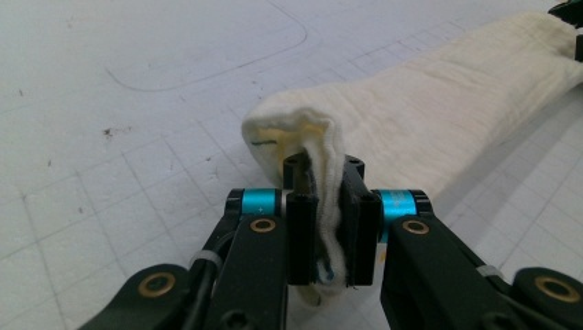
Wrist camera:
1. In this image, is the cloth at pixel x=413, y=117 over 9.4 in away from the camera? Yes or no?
No.
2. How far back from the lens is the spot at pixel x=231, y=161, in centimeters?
14.6 cm.
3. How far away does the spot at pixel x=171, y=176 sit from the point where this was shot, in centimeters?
13.6 cm.
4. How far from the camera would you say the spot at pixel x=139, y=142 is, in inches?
5.8 in.
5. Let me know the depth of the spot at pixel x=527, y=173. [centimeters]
16.5 cm.
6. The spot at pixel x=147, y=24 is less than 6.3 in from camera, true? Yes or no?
No.
